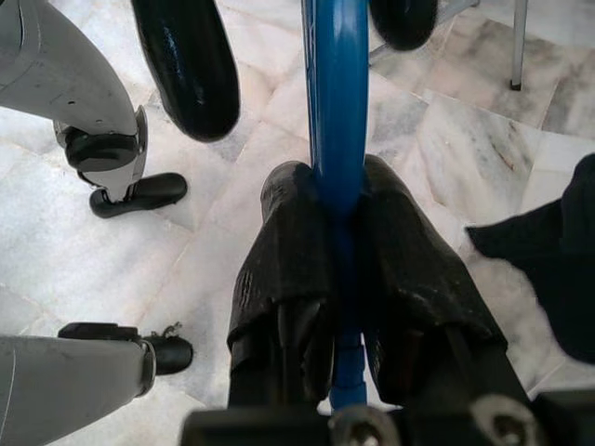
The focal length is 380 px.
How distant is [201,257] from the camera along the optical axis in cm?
75.2

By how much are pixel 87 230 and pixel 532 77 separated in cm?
116.4

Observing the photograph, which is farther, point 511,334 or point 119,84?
point 511,334

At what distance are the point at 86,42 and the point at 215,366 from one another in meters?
0.58

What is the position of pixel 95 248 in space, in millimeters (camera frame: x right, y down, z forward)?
(-399, 64, 730)

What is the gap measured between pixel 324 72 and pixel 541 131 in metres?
1.13

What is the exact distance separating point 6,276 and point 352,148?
2.785 feet

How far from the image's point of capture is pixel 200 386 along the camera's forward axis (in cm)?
69.1

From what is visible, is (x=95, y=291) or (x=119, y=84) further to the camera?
(x=95, y=291)

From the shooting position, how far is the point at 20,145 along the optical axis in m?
0.77

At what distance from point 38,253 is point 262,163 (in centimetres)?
47.4

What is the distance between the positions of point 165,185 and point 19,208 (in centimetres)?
28.9

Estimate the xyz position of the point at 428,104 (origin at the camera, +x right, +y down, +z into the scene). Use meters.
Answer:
(0.328, -0.283, 0.953)

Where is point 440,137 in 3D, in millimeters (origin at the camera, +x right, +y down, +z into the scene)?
(350, -193, 929)

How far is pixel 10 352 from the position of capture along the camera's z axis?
242 millimetres

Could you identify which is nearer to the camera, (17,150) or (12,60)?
(12,60)

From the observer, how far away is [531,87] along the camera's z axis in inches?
39.83

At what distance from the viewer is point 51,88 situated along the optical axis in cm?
29.7

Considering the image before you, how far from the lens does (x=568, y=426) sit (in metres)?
0.06

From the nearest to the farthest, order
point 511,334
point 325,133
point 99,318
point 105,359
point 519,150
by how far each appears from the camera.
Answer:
point 325,133
point 105,359
point 99,318
point 511,334
point 519,150

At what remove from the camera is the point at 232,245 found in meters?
0.77

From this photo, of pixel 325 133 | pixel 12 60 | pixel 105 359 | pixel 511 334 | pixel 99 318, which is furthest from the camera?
pixel 511 334

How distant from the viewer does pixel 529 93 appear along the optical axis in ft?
3.30
